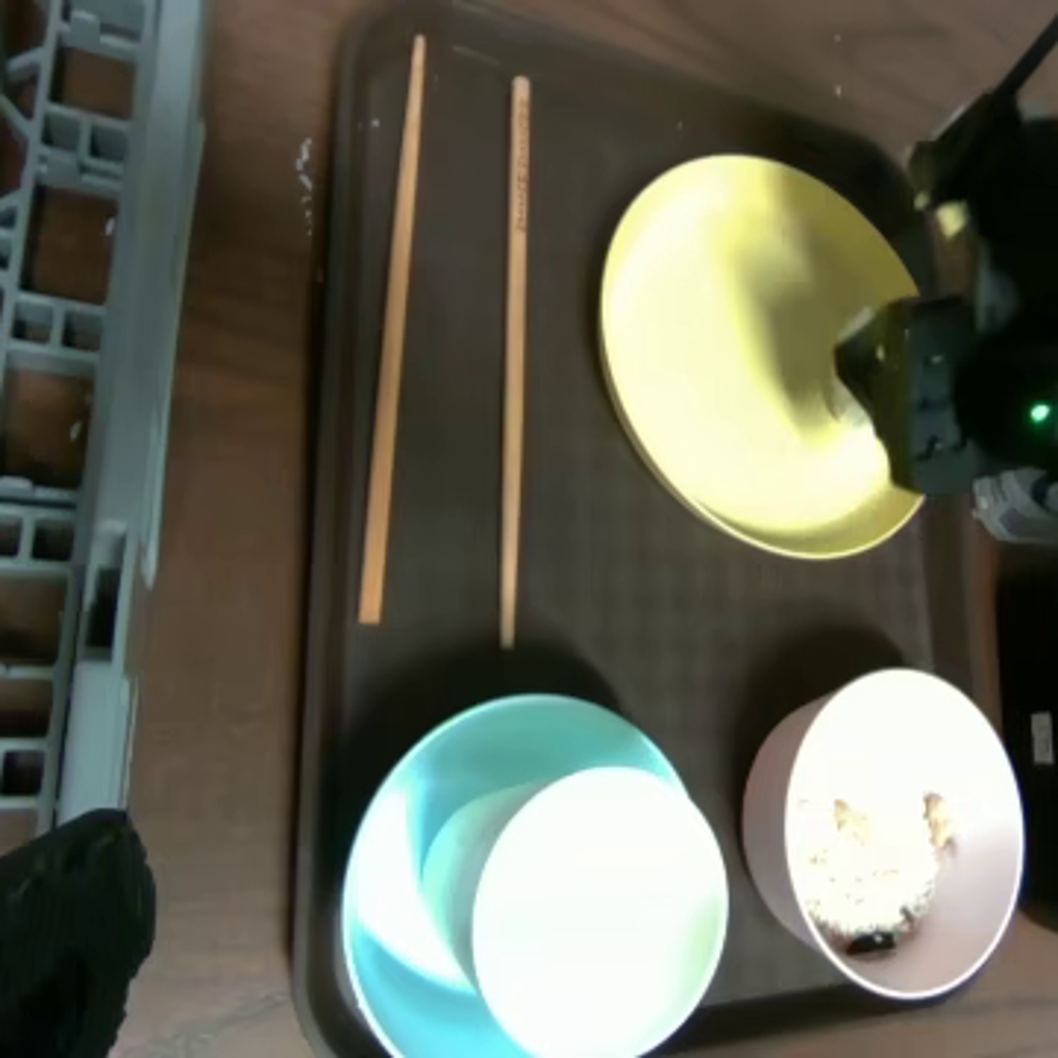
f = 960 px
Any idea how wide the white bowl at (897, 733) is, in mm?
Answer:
122
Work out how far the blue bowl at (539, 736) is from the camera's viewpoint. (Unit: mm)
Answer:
302
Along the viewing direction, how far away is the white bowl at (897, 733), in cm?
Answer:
40.2
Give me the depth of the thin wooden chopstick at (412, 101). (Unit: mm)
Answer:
378
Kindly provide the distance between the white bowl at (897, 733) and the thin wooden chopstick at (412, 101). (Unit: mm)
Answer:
326
